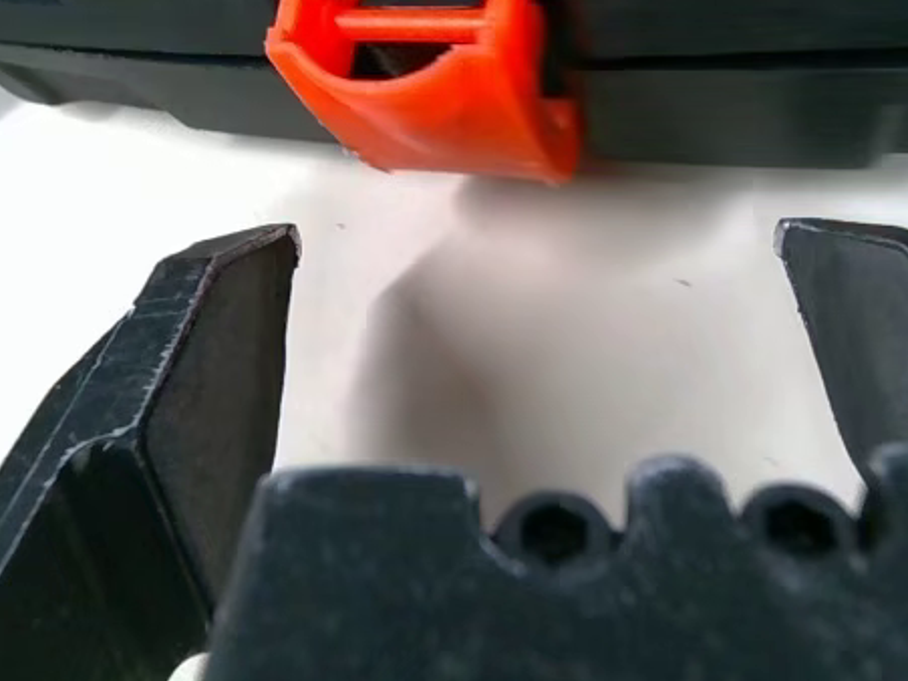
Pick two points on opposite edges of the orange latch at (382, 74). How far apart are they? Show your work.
True span: about 2.7 cm
Edge pixels: (283, 77), (545, 70)
Apparent span = sqrt((545 - 283)^2 + (77 - 70)^2) = 262 px
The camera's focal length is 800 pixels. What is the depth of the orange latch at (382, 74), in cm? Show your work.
Distance = focal length * true span / apparent span = 800 * 2.7 / 262 = 8.2 cm
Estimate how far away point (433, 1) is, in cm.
8.1
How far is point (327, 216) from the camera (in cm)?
13.3
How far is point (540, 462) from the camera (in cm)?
10.5
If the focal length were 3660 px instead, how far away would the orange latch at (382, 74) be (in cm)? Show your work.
Distance = focal length * true span / apparent span = 3660 * 2.7 / 262 = 37.7 cm
